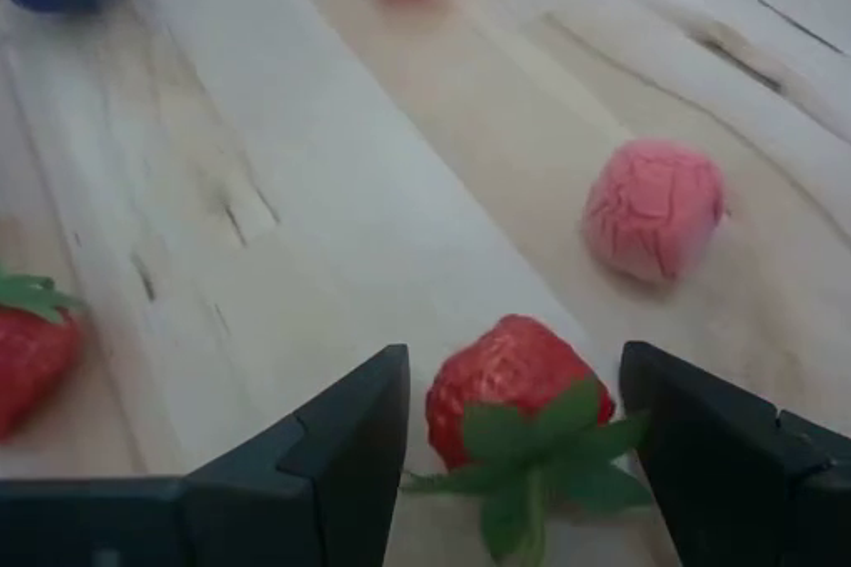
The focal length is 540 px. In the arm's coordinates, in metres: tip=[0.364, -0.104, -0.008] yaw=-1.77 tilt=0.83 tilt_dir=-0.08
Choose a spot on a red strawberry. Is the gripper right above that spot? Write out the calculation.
Red strawberry: at (504, 389)
Where the gripper would land: (519, 361)
Error right in the picture: about -0.002 m
Error up in the picture: about -0.010 m
Picture right, in the arm's axes = (cos(yaw), sin(yaw)) = (cos(-1.77), sin(-1.77)) = (-0.198, -0.980)
Picture up, in the arm's axes = (-sin(yaw), cos(yaw)) = (0.980, -0.198)
Move = error right * picture right + error up * picture up = -0.002 * (-0.198, -0.980) + (-0.010) * (0.980, -0.198) = (-0.009, 0.004) m
Goal = tip + move = (0.364, -0.104) + (-0.009, 0.004) = (0.355, -0.100) m
Distance to move = sqrt((-0.009)^2 + 0.004^2) = 0.010 m
Lined up (within 0.02 m)? 0.010 < 0.02, so yes
